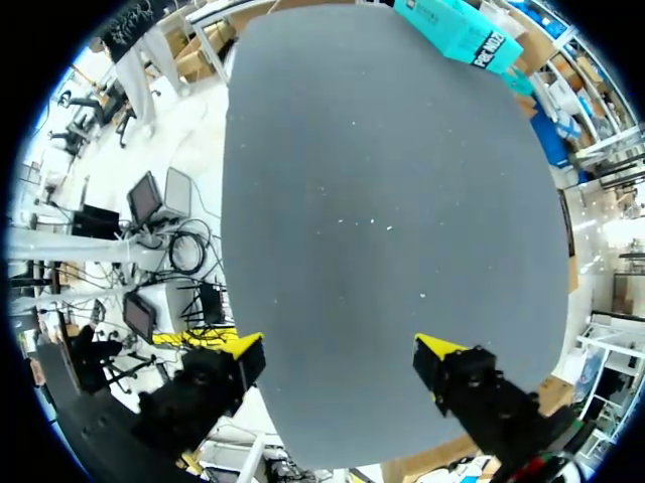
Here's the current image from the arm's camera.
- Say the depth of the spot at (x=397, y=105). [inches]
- 10.4 inches
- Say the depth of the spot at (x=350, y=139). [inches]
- 10.3 inches
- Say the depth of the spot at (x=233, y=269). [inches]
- 9.9 inches
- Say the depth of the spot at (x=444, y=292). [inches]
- 10.1 inches
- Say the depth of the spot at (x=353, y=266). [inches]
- 10.1 inches
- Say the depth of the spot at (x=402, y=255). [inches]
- 10.1 inches
